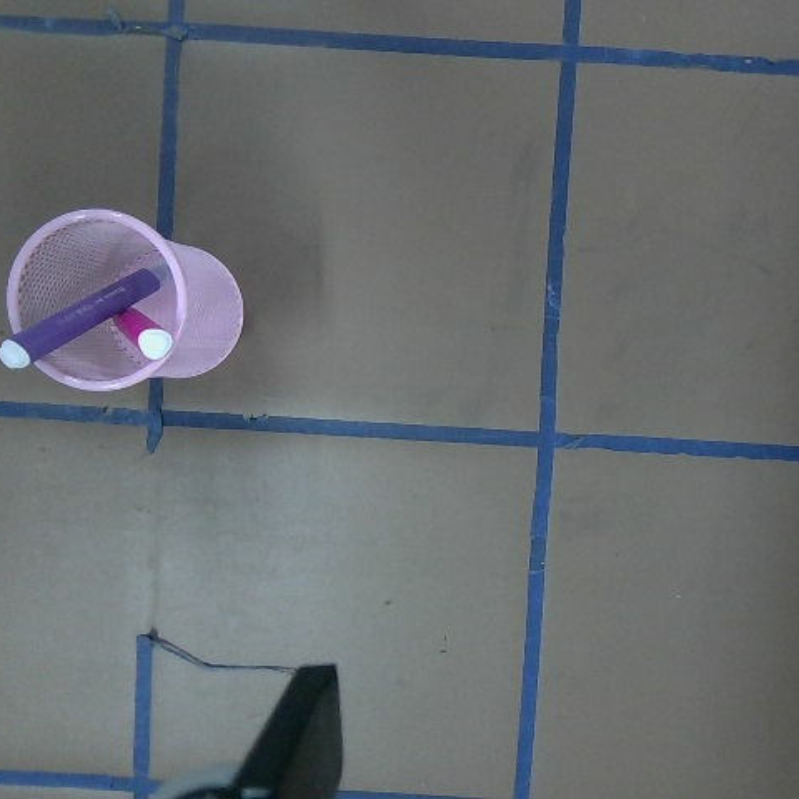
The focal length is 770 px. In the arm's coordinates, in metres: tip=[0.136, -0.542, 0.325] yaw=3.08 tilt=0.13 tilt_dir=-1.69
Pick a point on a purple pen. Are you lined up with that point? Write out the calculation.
Purple pen: pixel (77, 317)
Going straight down, the gripper lands at: (530, 498)
Error right in the picture ≈ -0.228 m
Error up in the picture ≈ 0.109 m
Picture right, in the arm's axes = (cos(yaw), sin(yaw)) = (cos(3.08), sin(3.08)) = (-0.998, 0.062)
Picture up, in the arm's axes = (-sin(yaw), cos(yaw)) = (-0.062, -0.998)
Move = error right × picture right + error up × picture up = -0.228 × (-0.998, 0.062) + 0.109 × (-0.062, -0.998) = (0.221, -0.123) m
Goal = tip + move = (0.136, -0.542) + (0.221, -0.123) = (0.357, -0.665) m
Distance to move = √(0.221² + (-0.123)²) = 0.253 m
Lined up (within 0.02 m)? 0.253 ≥ 0.02, so no
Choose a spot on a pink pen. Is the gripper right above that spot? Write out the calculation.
Pink pen: pixel (140, 330)
Going straight down, the gripper lands at: (530, 498)
Error right in the picture ≈ -0.203 m
Error up in the picture ≈ 0.103 m
Picture right, in the arm's axes = (cos(yaw), sin(yaw)) = (cos(3.08), sin(3.08)) = (-0.998, 0.062)
Picture up, in the arm's axes = (-sin(yaw), cos(yaw)) = (-0.062, -0.998)
Move = error right × picture right + error up × picture up = -0.203 × (-0.998, 0.062) + 0.103 × (-0.062, -0.998) = (0.196, -0.115) m
Goal = tip + move = (0.136, -0.542) + (0.196, -0.115) = (0.332, -0.657) m
Distance to move = √(0.196² + (-0.115)²) = 0.227 m
Lined up (within 0.02 m)? 0.227 ≥ 0.02, so no
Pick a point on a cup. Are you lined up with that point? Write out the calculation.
Cup: pixel (210, 308)
Going straight down, the gripper lands at: (530, 498)
Error right in the picture ≈ -0.175 m
Error up in the picture ≈ 0.116 m
Picture right, in the arm's axes = (cos(yaw), sin(yaw)) = (cos(3.08), sin(3.08)) = (-0.998, 0.062)
Picture up, in the arm's axes = (-sin(yaw), cos(yaw)) = (-0.062, -0.998)
Move = error right × picture right + error up × picture up = -0.175 × (-0.998, 0.062) + 0.116 × (-0.062, -0.998) = (0.167, -0.127) m
Goal = tip + move = (0.136, -0.542) + (0.167, -0.127) = (0.303, -0.669) m
Distance to move = √(0.167² + (-0.127)²) = 0.210 m
Lined up (within 0.02 m)? 0.210 ≥ 0.02, so no
